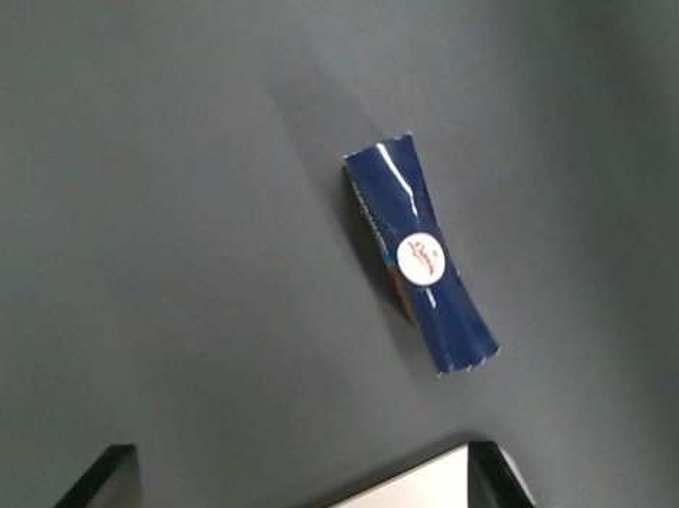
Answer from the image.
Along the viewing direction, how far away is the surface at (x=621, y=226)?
0.447 meters
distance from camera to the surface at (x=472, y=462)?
0.137 meters
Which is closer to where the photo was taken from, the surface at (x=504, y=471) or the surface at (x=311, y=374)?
the surface at (x=504, y=471)
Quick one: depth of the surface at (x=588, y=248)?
0.448 meters
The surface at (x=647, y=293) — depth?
0.455 meters
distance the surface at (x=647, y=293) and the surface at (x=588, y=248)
0.064 meters
